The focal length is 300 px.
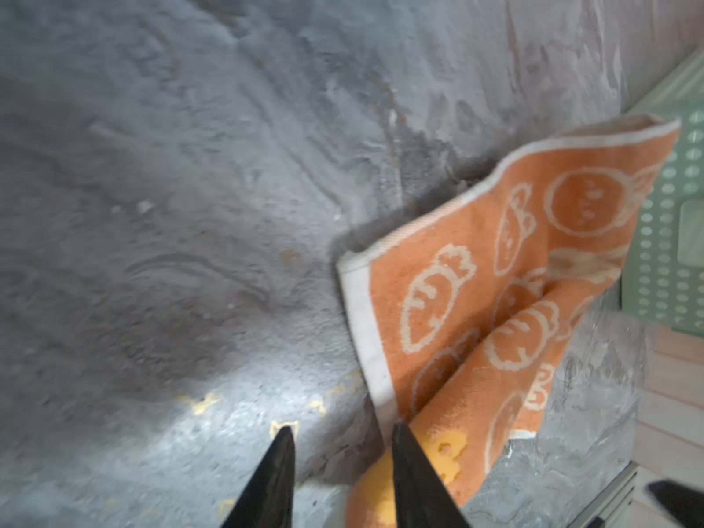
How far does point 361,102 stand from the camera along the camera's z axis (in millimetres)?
133

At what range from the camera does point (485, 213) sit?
17.1 centimetres

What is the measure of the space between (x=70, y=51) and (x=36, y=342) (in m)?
0.076

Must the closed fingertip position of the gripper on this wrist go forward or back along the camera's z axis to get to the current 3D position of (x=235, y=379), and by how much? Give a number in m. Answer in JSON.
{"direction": "forward", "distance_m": 0.021}

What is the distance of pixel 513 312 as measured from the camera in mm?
211

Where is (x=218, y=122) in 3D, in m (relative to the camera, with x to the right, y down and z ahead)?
(-0.046, -0.045, 0.101)

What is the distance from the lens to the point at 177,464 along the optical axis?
0.345 ft

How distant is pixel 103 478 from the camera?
9.3 cm

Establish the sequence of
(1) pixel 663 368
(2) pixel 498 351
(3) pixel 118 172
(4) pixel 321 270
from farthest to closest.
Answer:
(1) pixel 663 368 > (2) pixel 498 351 > (4) pixel 321 270 > (3) pixel 118 172

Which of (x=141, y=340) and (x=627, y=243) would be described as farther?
(x=627, y=243)

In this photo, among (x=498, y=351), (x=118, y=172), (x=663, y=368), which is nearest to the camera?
(x=118, y=172)

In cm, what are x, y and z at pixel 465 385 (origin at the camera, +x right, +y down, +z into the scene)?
(6.1, 6.1, 15.9)

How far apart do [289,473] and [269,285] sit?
0.201 feet

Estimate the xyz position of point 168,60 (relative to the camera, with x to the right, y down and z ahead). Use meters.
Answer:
(-0.057, -0.059, 0.091)

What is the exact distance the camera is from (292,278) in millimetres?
123

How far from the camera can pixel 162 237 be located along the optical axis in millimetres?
95

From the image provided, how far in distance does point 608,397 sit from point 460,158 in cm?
44.2

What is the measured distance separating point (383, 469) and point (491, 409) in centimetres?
6.8

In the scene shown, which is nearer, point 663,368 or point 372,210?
point 372,210

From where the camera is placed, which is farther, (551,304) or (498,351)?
(551,304)

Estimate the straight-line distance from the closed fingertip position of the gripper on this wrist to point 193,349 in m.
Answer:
0.060

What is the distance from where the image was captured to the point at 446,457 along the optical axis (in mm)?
145

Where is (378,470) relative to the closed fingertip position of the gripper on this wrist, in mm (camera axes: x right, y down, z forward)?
(16, 37, 43)

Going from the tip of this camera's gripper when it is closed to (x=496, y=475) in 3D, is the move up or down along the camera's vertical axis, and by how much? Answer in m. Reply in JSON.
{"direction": "down", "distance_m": 0.115}

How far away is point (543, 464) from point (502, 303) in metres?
0.220

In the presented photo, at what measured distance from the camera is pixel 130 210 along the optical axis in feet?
0.295

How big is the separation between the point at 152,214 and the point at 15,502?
0.286 ft
